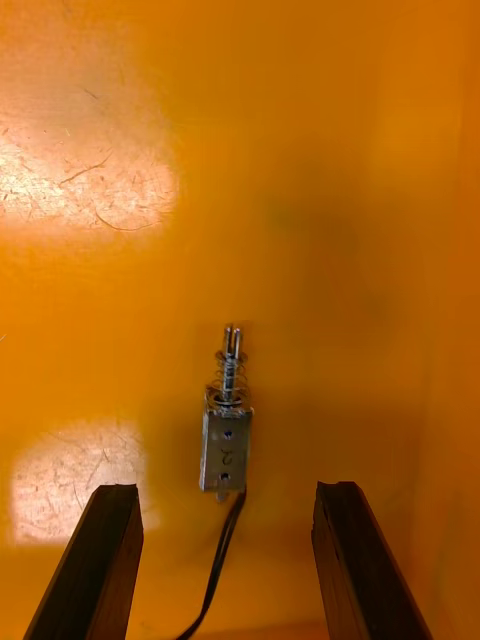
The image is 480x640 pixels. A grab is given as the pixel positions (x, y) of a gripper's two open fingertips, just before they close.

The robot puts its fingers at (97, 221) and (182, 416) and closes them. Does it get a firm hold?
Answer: No

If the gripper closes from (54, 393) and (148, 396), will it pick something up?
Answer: No

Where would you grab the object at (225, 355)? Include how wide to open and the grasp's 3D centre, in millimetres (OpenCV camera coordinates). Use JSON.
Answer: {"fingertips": [[169, 397], [282, 403]], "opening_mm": 37, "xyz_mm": [-1, 29, 126]}

